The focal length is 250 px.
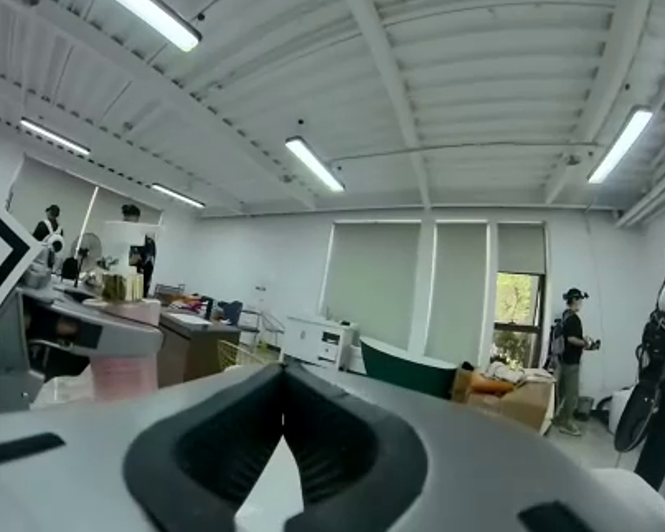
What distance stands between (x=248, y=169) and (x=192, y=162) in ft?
3.199

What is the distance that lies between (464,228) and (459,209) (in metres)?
0.306

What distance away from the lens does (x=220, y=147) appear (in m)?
2.944

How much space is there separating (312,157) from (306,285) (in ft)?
7.876

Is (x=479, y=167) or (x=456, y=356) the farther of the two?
(x=456, y=356)

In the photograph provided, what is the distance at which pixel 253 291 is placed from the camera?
4.685m

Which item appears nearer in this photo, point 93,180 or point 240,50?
point 240,50

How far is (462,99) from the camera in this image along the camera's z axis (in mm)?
1802

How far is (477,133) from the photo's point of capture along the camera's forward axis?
7.107 feet

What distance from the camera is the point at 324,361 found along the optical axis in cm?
343.6

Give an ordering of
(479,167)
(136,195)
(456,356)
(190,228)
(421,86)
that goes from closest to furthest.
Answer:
1. (421,86)
2. (479,167)
3. (456,356)
4. (136,195)
5. (190,228)

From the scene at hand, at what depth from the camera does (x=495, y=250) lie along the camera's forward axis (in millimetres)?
3309

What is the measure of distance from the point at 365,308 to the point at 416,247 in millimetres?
1222

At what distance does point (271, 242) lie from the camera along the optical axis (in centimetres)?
474.9

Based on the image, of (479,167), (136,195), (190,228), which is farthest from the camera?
(190,228)

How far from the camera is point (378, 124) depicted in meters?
2.302

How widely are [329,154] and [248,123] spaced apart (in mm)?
1056

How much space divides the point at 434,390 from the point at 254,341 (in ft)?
9.667

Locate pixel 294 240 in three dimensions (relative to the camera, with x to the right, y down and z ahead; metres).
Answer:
(-0.697, -0.475, 4.551)

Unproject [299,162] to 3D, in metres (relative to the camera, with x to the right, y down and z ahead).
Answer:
(-0.422, -1.403, 3.187)

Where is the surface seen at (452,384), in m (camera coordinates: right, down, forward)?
(1.428, 1.369, 2.728)

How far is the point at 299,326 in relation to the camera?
3699 mm

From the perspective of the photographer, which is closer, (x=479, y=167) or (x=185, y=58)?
(x=185, y=58)
